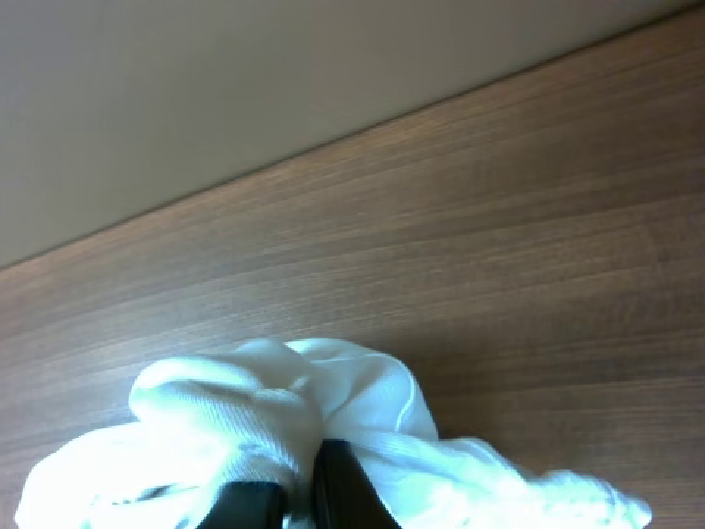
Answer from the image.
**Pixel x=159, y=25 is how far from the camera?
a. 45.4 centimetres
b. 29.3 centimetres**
b

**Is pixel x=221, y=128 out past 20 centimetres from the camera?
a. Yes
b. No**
a

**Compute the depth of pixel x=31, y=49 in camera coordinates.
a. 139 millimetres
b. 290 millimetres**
b

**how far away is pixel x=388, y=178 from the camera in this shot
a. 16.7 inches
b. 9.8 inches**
a

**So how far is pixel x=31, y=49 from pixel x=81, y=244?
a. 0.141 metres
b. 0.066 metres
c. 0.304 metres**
c

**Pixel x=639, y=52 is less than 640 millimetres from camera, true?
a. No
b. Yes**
b

